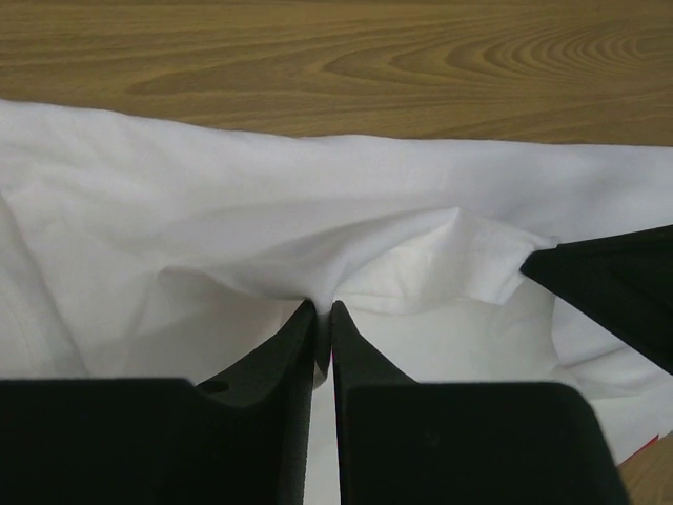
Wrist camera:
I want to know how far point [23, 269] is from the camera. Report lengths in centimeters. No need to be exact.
I'd say 15 cm.
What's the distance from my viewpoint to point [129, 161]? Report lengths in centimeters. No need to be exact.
The depth is 16 cm.
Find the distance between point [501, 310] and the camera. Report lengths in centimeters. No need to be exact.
About 26 cm from the camera.
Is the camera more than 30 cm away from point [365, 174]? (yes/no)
No
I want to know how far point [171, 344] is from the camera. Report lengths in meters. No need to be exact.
About 0.17 m from the camera.
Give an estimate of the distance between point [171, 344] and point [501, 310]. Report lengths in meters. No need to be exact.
roughly 0.19 m
